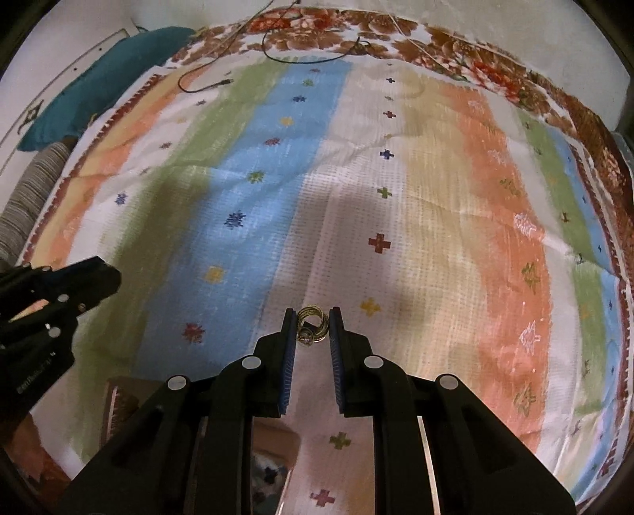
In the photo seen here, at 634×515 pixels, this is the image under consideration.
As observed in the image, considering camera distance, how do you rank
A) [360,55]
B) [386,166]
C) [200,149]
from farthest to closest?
[360,55]
[200,149]
[386,166]

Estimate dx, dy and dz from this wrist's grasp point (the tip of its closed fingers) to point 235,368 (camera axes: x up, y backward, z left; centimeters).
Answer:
(0.0, 5.6, 2.8)

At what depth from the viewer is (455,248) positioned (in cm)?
20.8

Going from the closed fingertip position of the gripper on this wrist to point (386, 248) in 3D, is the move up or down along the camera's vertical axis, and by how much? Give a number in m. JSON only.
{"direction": "up", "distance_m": 0.046}

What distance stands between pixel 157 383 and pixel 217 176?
0.23m

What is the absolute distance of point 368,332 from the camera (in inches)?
7.19

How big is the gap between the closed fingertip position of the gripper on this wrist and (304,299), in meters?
0.07

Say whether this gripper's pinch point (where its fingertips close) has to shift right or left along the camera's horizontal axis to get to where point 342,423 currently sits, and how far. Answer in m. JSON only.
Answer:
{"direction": "right", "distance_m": 0.019}

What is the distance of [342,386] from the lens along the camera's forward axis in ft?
0.23

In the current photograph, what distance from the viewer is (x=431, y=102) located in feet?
1.04

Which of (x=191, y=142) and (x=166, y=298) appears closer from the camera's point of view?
(x=166, y=298)

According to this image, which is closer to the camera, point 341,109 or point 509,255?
point 509,255

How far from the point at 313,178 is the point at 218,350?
190 millimetres

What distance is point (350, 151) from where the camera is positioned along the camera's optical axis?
264 mm

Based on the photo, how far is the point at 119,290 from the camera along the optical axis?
0.653ft

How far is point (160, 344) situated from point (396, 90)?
0.49 metres

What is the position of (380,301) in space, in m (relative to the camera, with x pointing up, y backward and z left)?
(-0.034, -0.192, -0.052)

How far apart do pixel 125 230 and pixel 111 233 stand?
30 mm

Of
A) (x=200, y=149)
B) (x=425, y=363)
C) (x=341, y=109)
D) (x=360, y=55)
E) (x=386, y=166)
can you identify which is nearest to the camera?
(x=425, y=363)

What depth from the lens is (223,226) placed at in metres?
0.23

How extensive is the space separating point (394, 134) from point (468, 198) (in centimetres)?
12.7

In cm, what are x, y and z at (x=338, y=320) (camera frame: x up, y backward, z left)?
(-2.8, -10.7, -1.0)

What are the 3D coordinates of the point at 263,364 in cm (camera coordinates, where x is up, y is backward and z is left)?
(-3.6, -7.6, 1.8)

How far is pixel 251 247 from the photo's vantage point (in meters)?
0.22

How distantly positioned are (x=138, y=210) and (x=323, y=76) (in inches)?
14.77

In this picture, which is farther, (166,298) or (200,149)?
(200,149)

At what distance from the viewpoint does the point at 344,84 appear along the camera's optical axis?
1.108 ft
